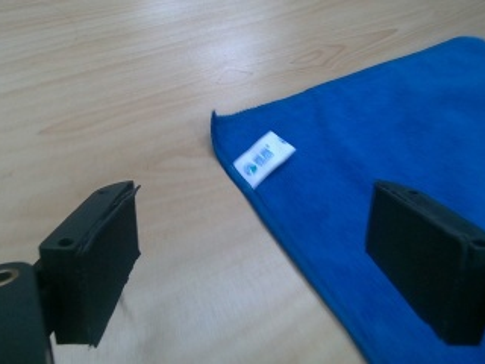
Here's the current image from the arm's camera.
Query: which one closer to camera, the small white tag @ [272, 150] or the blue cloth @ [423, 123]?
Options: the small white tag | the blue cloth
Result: the small white tag
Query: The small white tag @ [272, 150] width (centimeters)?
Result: 2.0 cm
